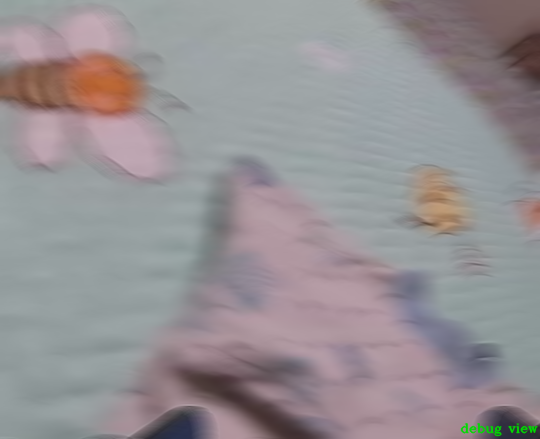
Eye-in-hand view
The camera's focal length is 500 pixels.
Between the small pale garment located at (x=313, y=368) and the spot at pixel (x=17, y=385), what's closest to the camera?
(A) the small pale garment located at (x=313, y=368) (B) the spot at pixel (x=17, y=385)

(B) the spot at pixel (x=17, y=385)

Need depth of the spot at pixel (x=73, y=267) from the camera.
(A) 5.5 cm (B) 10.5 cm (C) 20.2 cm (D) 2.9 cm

(C) 20.2 cm

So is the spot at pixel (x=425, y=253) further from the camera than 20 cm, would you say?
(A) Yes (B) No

(A) Yes

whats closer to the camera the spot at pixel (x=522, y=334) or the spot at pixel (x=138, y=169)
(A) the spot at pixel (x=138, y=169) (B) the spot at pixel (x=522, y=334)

(A) the spot at pixel (x=138, y=169)

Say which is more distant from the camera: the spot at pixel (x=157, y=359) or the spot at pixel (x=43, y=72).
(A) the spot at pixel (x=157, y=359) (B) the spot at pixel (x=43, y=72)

(B) the spot at pixel (x=43, y=72)

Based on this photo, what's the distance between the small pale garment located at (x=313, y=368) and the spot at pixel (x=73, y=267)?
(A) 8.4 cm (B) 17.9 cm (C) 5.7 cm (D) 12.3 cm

(D) 12.3 cm

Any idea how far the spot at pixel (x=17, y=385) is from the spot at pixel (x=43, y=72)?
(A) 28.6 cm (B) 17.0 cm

(B) 17.0 cm

